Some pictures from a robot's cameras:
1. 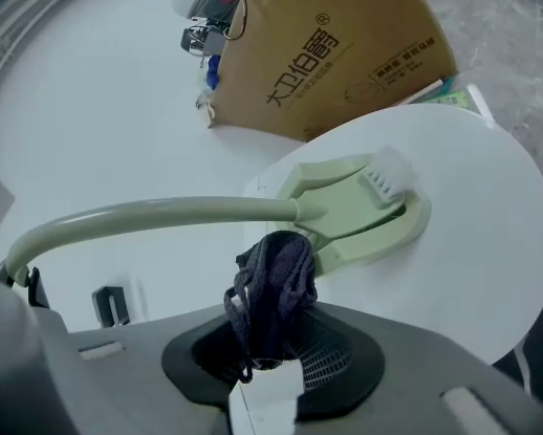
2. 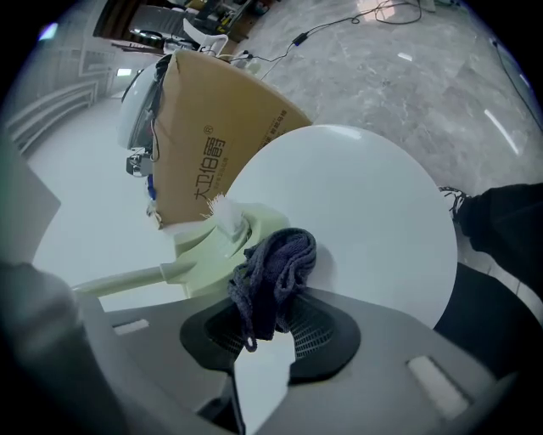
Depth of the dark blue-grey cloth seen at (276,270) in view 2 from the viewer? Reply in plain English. Approximately 0.094 metres.
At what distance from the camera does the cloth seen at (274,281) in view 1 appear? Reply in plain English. 0.092 metres, roughly.
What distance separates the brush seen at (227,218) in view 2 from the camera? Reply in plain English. About 0.118 metres from the camera.
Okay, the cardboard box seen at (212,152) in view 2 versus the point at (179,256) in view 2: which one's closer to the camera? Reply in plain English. Should be the point at (179,256) in view 2.
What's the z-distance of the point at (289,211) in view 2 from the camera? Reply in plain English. Looks like 0.144 metres.
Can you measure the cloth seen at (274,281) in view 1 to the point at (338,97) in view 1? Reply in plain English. ~0.682 metres
